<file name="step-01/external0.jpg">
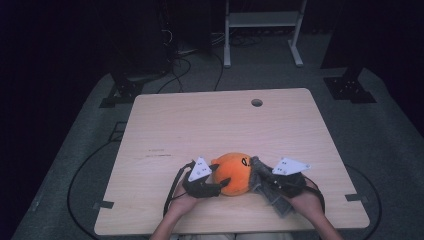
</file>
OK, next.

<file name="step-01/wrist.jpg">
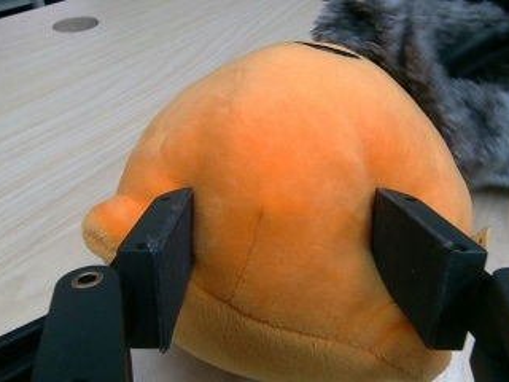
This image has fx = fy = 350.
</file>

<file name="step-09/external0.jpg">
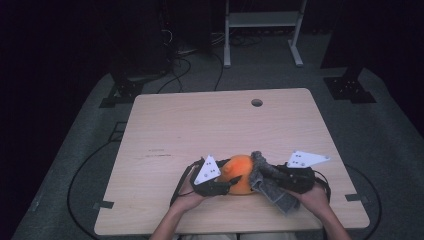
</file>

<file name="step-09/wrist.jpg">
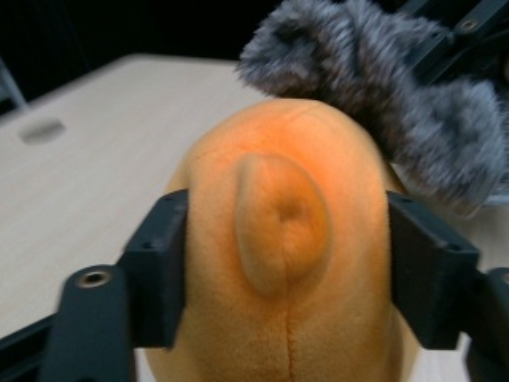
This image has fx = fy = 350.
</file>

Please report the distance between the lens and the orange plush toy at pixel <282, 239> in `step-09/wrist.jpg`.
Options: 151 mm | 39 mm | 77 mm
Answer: 77 mm
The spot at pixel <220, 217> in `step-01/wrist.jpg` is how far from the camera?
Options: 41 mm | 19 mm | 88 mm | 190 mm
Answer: 88 mm
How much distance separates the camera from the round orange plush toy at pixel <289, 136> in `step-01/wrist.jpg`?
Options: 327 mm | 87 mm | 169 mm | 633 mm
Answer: 87 mm
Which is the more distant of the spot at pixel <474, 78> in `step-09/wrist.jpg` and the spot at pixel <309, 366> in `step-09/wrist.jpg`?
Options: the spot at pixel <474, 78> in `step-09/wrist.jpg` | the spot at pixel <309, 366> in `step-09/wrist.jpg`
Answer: the spot at pixel <474, 78> in `step-09/wrist.jpg`
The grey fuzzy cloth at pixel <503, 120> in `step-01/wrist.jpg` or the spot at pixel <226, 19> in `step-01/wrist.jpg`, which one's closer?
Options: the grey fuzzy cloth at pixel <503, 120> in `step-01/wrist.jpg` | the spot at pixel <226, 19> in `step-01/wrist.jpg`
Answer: the grey fuzzy cloth at pixel <503, 120> in `step-01/wrist.jpg`
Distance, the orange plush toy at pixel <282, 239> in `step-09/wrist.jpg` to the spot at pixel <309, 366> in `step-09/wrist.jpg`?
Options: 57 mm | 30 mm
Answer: 30 mm
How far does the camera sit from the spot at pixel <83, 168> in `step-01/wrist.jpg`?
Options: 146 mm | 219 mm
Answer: 219 mm
